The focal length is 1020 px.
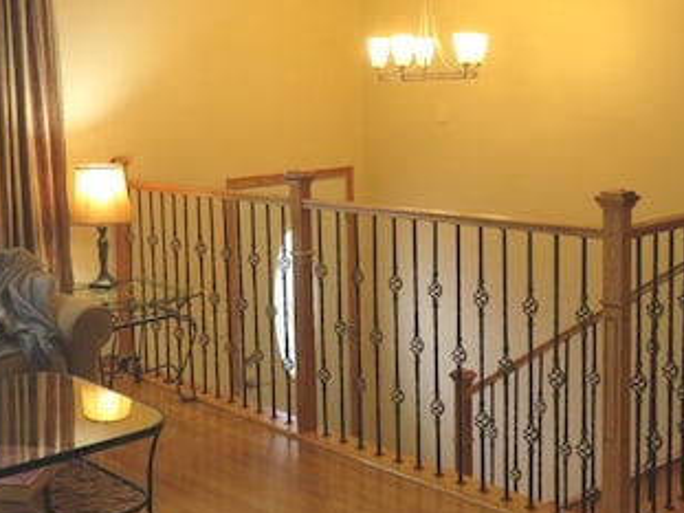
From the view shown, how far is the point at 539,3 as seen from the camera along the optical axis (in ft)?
17.7

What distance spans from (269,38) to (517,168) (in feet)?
5.27

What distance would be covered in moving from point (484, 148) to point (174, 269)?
74.2 inches

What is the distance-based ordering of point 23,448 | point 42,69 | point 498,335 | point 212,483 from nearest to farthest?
1. point 23,448
2. point 212,483
3. point 42,69
4. point 498,335

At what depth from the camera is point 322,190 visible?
629cm

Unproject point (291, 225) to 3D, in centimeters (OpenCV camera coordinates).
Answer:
(-21, -13, 420)

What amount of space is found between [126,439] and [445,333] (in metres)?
3.56

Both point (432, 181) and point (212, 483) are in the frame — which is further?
point (432, 181)

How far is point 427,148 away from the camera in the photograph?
611cm

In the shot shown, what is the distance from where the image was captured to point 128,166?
17.1ft

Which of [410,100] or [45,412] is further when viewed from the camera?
[410,100]

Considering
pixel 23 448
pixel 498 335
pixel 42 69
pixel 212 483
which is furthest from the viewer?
pixel 498 335

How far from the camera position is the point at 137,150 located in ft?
17.4

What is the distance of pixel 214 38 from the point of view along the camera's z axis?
5593mm

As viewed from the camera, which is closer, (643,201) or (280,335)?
(643,201)

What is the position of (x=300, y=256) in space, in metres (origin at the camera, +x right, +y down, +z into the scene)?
(-0.17, 0.00, 4.20)

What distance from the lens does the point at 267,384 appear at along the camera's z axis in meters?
6.12

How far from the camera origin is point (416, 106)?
20.0 feet

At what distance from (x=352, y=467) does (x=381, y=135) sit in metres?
2.88

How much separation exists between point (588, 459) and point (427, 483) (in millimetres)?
601

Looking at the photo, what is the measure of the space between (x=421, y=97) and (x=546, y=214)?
1.06 meters

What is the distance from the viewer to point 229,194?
176 inches

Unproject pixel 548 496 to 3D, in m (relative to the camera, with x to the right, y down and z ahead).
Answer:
(1.04, 1.21, 5.41)
